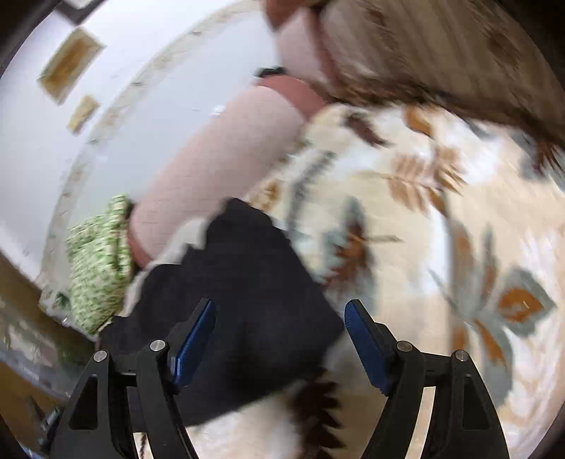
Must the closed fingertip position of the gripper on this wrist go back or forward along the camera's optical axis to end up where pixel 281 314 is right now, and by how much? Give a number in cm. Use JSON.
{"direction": "forward", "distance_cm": 4.4}

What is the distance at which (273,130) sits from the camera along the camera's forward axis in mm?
528

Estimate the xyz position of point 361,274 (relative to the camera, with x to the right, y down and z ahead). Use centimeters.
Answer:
(8.0, 3.0, 20.1)

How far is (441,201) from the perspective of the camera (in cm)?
18.1

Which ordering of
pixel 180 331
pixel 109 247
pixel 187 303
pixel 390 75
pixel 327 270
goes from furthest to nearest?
1. pixel 109 247
2. pixel 390 75
3. pixel 327 270
4. pixel 187 303
5. pixel 180 331

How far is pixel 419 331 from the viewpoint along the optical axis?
0.439 feet

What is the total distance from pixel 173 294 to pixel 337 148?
365 mm

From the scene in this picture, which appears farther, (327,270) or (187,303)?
(327,270)

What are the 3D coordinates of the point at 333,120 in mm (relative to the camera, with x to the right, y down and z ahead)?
(130, -296, 455)

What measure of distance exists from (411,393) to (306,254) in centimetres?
24.4

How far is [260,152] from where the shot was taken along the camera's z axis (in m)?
0.548

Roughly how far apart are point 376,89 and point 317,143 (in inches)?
7.91

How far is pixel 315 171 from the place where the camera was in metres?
0.367

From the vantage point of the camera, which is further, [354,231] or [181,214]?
[181,214]

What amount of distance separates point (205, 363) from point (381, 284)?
176 millimetres

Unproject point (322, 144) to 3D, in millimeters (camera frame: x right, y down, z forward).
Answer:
(93, -211, 425)

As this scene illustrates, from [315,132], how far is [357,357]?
0.484 m

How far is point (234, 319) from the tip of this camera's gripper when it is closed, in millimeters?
72

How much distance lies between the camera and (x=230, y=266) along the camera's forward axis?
0.695 ft

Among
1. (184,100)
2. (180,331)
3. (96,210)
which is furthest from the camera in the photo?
(96,210)

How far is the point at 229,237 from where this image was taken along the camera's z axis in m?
0.240

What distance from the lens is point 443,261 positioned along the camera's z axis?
5.82 inches

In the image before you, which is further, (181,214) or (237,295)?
(181,214)

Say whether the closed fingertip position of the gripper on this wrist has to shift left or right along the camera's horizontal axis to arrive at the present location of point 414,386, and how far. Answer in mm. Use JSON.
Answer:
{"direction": "right", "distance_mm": 41}

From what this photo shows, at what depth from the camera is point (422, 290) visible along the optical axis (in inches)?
5.90

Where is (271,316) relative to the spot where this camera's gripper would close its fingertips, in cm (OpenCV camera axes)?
(-0.7, 2.4, 4.5)

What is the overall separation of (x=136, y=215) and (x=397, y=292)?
759 millimetres
